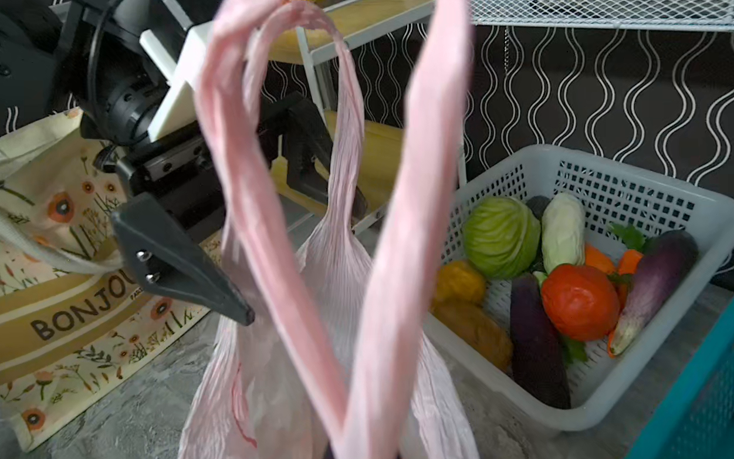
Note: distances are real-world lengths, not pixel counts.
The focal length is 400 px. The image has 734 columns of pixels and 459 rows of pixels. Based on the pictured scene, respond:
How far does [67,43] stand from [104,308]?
1.100 ft

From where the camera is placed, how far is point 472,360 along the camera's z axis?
13.59 inches

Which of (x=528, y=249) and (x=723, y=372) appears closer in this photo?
(x=723, y=372)

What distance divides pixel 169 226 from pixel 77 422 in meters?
0.45

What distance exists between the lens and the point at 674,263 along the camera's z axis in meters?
0.43

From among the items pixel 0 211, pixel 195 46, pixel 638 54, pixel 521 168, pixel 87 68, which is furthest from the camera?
pixel 521 168

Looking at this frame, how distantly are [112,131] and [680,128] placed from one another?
22.37 inches

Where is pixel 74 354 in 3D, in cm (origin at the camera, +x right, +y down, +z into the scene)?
(-34.6, 13.7, 47.2)

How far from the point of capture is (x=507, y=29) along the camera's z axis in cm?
54.8

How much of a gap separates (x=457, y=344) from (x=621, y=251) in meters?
0.31

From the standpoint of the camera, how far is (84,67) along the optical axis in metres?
0.24

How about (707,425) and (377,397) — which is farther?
(707,425)

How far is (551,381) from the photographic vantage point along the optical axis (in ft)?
1.24

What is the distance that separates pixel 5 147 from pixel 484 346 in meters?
0.64

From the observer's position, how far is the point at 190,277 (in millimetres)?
215

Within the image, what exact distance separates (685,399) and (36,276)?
0.59 metres

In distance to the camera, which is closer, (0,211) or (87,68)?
(87,68)

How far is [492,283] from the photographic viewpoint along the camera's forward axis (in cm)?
53.1

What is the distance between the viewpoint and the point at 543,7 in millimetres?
362

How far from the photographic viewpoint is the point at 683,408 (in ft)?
0.95

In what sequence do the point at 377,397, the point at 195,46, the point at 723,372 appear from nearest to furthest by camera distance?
the point at 377,397 → the point at 195,46 → the point at 723,372

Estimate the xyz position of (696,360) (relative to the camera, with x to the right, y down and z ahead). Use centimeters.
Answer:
(25.1, 9.1, 31.2)

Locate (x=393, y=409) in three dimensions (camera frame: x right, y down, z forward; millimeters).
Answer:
(5, 32, 78)
